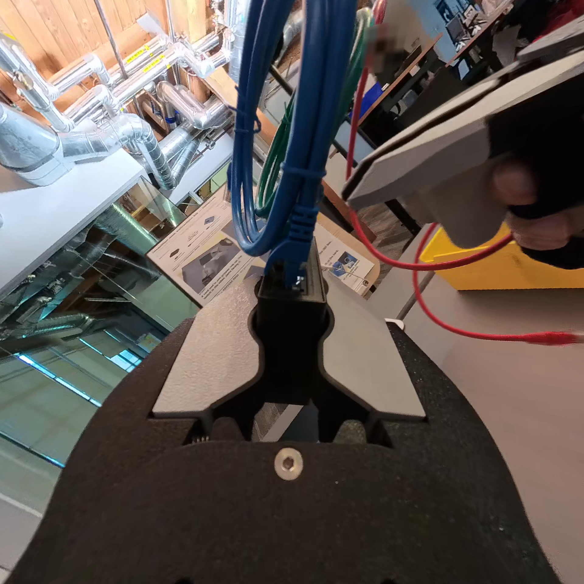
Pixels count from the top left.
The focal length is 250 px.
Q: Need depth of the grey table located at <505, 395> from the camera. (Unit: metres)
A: About 0.30 m
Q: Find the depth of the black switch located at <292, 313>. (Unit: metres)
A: About 0.09 m
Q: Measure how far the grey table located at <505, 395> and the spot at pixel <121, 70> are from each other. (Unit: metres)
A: About 3.38 m
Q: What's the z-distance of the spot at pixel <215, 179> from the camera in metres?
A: About 4.37 m
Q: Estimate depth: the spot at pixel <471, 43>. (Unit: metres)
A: About 2.90 m
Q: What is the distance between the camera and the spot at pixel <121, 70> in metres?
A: About 2.21 m
